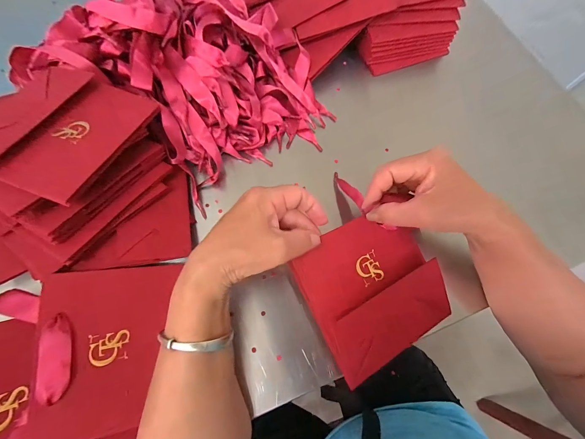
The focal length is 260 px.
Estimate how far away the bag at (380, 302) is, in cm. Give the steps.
Edges: (341, 225), (404, 350)
Real size ≈ 14.0 cm
Apparent size = sqrt((404 - 341)^2 + (350 - 225)^2) = 140 px
Depth = focal length * real size / apparent size = 260 * 14.0 / 140 = 26.0 cm
